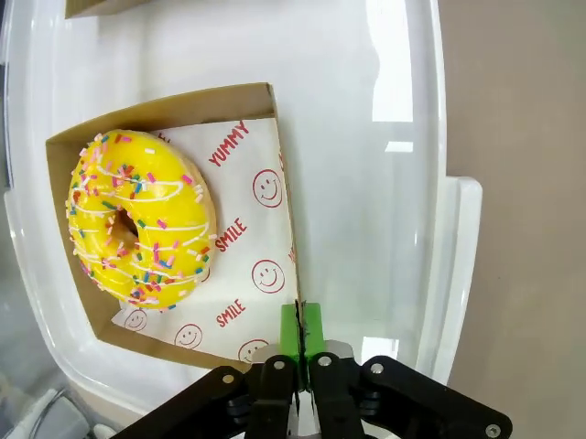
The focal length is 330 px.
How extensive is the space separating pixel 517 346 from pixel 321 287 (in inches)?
4.91

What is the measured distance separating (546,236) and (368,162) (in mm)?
103

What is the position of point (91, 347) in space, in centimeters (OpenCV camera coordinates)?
(-17.0, 10.4, 23.0)

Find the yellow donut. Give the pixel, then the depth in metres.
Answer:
(137, 219), 0.140 metres

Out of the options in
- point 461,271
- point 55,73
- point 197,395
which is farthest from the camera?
point 55,73

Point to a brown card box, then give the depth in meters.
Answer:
[183, 96], 0.126 meters

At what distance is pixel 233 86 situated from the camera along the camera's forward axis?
0.396 feet

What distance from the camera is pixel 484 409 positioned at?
75 millimetres

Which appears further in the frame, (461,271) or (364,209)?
(364,209)

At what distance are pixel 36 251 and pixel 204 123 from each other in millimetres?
183

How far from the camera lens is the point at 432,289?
0.133 m

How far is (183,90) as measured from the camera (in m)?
0.155

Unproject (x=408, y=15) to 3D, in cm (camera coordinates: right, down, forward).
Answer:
(5.1, -9.1, 11.8)

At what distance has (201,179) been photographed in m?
0.149

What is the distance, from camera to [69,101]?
172mm

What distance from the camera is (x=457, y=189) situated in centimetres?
12.0

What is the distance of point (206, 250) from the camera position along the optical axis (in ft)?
0.499

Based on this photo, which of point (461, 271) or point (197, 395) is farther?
point (461, 271)

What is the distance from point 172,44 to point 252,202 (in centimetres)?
9.6
